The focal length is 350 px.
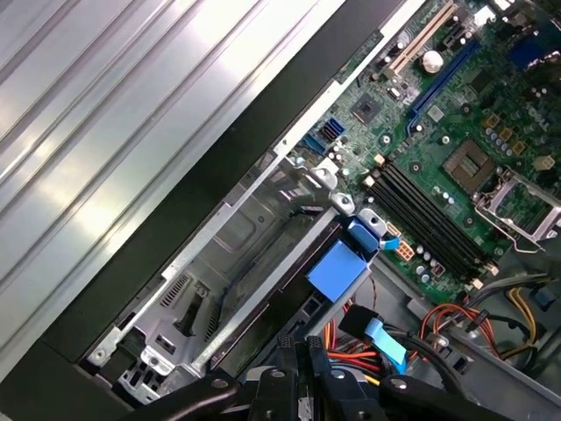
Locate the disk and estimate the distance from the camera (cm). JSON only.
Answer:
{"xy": [282, 313], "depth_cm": 18.0}

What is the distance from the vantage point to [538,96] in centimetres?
32.7

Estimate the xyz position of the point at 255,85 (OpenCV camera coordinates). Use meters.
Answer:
(-0.024, -0.122, 0.326)

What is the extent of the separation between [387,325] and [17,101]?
1.251 feet

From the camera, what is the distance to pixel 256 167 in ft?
0.522

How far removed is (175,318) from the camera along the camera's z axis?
213 mm

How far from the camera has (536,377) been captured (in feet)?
1.127

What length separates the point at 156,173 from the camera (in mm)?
321

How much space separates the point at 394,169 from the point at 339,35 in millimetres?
182

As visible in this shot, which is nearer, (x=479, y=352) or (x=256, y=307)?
(x=256, y=307)

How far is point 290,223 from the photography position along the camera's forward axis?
30.9cm

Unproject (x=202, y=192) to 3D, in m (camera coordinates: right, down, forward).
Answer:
(-0.034, -0.010, 0.153)

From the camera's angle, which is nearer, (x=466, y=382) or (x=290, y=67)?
(x=290, y=67)

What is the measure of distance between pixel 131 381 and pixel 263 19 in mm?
313

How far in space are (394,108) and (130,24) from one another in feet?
0.831

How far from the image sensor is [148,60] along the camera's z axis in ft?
1.032

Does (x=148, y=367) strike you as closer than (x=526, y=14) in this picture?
Yes

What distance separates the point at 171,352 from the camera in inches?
7.05
